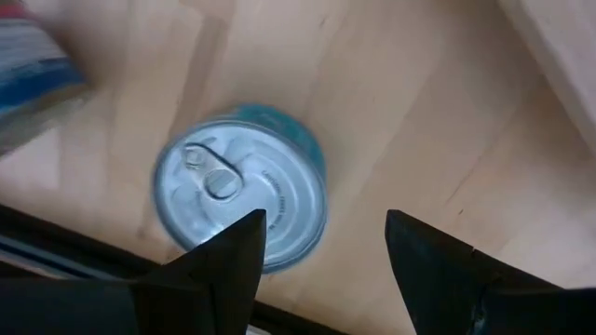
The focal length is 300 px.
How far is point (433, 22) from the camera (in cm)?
13.4
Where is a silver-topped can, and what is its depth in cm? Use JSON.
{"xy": [240, 166], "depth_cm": 14.3}
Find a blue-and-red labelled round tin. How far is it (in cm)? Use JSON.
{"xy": [44, 89], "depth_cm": 11.9}
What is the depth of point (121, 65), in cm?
15.5
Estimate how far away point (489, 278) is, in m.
0.059
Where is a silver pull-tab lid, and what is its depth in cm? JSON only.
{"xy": [216, 176], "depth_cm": 14.5}
